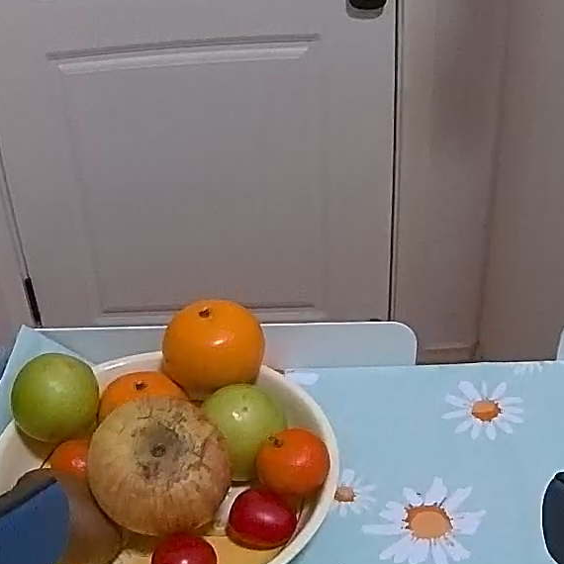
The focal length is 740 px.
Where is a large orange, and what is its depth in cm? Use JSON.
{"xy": [213, 344], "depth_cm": 41.8}
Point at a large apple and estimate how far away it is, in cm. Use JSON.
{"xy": [53, 389], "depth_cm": 39.0}
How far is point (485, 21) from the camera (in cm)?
118.1
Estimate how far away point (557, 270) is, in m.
1.03
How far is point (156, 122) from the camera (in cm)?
128.9
